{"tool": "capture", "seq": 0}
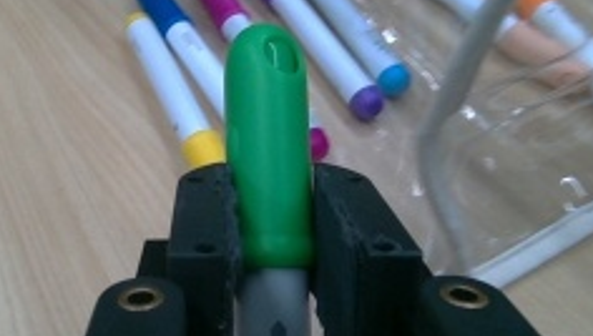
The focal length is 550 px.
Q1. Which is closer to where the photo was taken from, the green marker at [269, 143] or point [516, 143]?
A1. the green marker at [269, 143]

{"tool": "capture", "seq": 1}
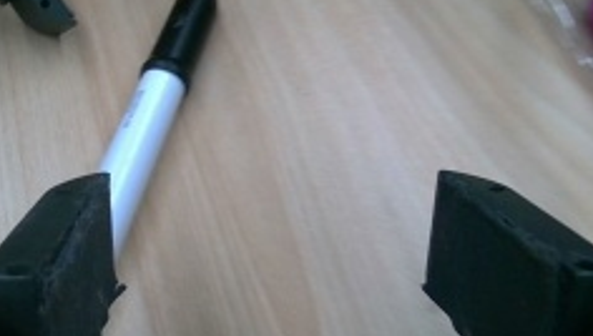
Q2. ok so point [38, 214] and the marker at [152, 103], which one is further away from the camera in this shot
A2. the marker at [152, 103]

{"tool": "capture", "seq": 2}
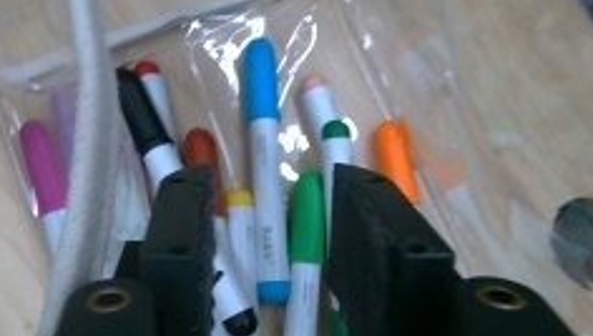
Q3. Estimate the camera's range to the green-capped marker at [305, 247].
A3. 261 millimetres

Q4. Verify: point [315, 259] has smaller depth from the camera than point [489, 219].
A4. yes

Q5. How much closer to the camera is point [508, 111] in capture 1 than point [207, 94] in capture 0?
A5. 40 millimetres

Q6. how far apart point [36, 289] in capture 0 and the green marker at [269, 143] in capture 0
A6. 129 millimetres

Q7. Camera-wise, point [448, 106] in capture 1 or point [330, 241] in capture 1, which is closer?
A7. point [330, 241] in capture 1

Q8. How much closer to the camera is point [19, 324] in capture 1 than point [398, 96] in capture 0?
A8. 204 millimetres

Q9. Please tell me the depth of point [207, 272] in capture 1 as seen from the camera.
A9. 154 millimetres

